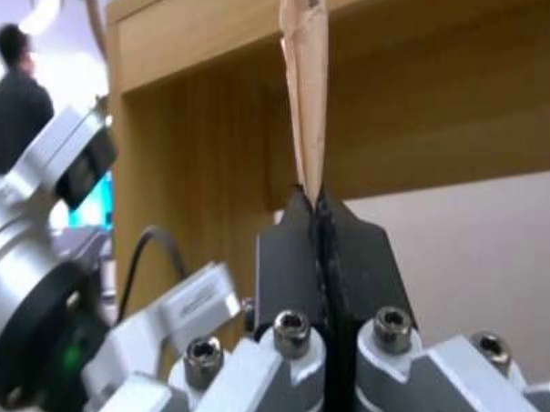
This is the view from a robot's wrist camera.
Along the optical axis, the surface at [361, 157] is offset behind the surface at [24, 191] by 53.6 centimeters.
Along the optical axis, the surface at [541, 268] is offset behind the surface at [392, 117] by 13.7 centimeters.
A string stretched from the surface at [361, 157] to the surface at [393, 120] would measure 7.1 centimeters.
